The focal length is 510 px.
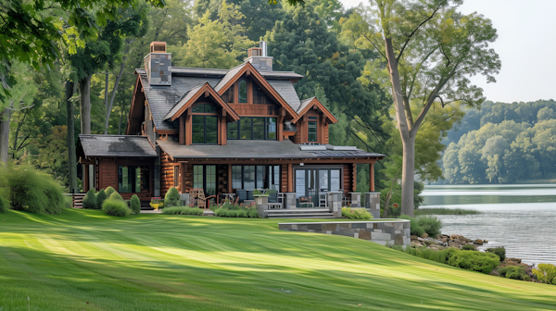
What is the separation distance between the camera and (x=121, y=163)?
2977 centimetres

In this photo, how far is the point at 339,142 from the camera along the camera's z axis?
46.3 metres

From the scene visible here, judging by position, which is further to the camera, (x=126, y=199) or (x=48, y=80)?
(x=48, y=80)

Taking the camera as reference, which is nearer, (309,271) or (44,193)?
(309,271)

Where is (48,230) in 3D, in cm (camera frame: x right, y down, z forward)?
(-696, 226, 1552)

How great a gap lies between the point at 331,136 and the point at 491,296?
36.5m

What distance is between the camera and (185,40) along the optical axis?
53.0 m

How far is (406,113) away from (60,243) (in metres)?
29.3

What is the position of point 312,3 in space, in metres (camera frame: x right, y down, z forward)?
(4.34, -19.05, 63.97)

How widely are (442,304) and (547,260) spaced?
1647 cm

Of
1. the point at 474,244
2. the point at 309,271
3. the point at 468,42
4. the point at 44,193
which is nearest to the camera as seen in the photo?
the point at 309,271

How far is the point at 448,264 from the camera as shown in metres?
17.1

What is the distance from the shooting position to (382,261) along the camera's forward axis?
13.9 meters

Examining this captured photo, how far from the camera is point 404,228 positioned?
21469mm

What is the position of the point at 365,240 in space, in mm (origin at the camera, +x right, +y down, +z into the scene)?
(3449, 3339, 20156)

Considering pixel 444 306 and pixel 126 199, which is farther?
pixel 126 199

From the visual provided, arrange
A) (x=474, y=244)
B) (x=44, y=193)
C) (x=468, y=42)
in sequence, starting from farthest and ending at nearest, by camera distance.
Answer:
(x=468, y=42), (x=474, y=244), (x=44, y=193)

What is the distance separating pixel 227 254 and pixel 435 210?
40.0 metres

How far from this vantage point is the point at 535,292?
11.9m

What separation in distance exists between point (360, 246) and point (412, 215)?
60.3 feet

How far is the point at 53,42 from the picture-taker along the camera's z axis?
28.0 feet

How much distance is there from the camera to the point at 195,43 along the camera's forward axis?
4600cm

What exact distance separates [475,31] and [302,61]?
19.0m
